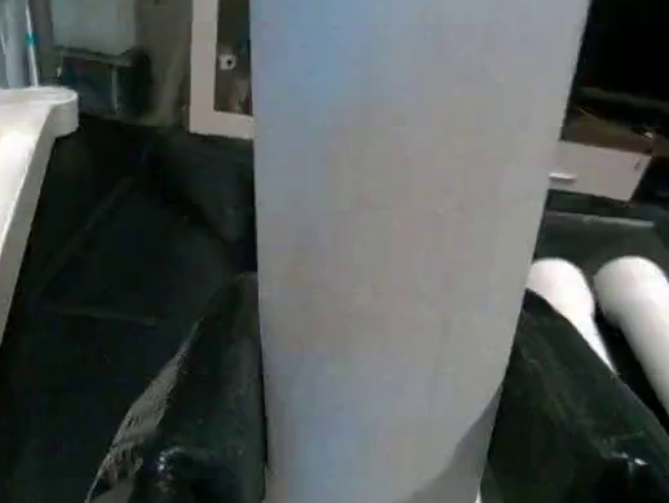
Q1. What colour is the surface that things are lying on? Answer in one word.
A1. Black

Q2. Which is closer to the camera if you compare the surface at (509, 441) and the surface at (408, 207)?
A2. The surface at (408, 207)

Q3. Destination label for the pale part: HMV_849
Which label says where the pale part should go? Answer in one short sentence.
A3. The pale part should go to HMV_849.

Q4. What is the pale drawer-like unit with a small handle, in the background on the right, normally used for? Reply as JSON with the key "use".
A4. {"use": "storing things"}

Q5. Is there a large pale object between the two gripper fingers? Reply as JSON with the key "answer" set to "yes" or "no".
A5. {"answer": "yes"}

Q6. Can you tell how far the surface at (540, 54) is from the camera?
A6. 5.6 cm

